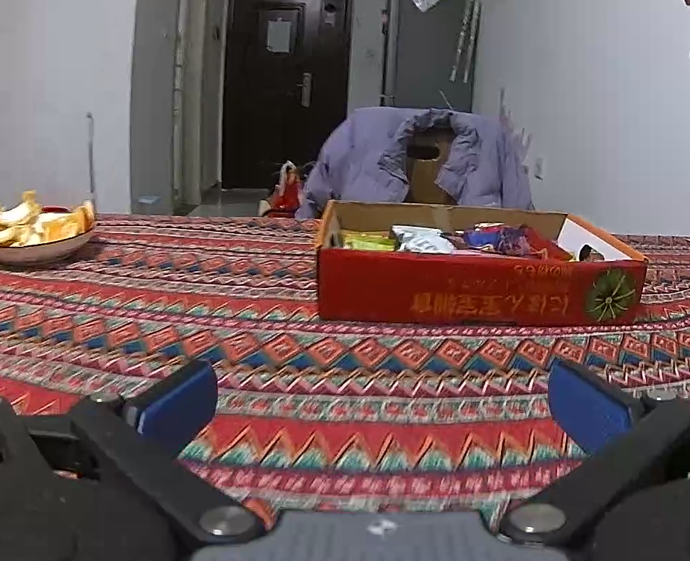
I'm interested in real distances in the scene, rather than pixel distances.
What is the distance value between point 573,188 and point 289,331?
153.7 cm

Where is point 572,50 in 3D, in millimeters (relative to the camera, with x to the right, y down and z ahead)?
(812, -820, 1654)

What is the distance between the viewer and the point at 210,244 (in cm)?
69.7

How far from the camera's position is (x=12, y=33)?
2.40 metres

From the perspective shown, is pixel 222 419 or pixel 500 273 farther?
pixel 500 273

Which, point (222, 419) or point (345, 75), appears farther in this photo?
point (345, 75)

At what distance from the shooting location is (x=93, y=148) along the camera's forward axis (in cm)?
266.8

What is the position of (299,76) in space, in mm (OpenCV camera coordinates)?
(-439, -1865, 4634)

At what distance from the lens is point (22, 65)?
2.47m

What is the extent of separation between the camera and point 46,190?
8.956 feet

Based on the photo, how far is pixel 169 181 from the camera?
346.3 centimetres

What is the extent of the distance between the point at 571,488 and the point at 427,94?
3.23m

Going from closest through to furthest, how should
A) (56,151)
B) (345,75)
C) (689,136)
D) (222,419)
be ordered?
(222,419)
(689,136)
(56,151)
(345,75)

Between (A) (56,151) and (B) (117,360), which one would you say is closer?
(B) (117,360)

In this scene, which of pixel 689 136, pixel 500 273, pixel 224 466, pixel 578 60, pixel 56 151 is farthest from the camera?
pixel 56 151

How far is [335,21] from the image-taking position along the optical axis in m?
4.46

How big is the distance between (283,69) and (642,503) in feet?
16.37

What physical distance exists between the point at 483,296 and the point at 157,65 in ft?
10.17

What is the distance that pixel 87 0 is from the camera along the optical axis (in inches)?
93.54

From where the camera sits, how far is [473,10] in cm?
285.7

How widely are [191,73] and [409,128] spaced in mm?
3127

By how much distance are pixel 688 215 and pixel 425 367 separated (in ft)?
3.29

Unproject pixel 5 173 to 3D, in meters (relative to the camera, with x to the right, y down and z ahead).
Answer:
(-2.059, -0.591, 2.678)
